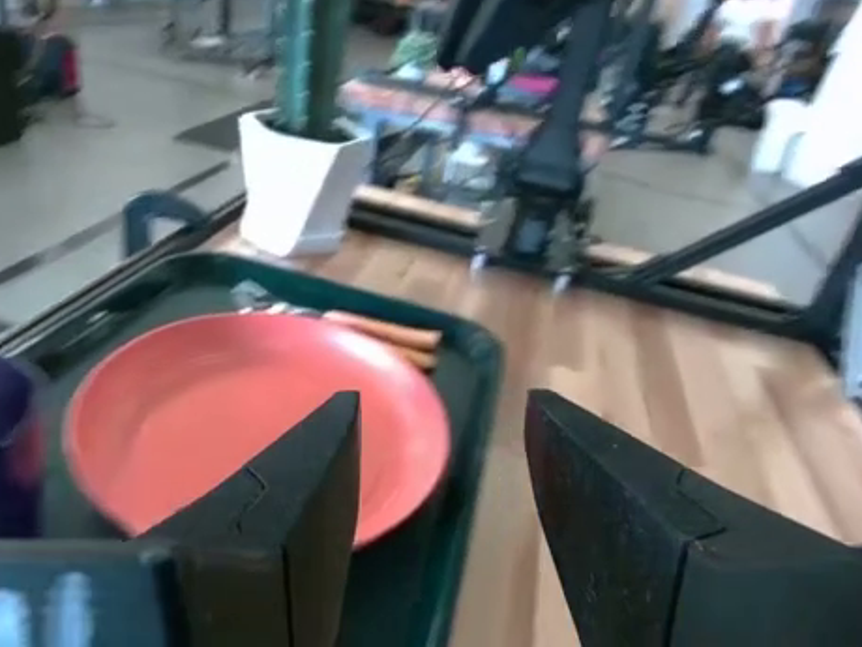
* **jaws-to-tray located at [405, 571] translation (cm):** 0 to the left / 21 down / 19 forward
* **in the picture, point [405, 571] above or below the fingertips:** below
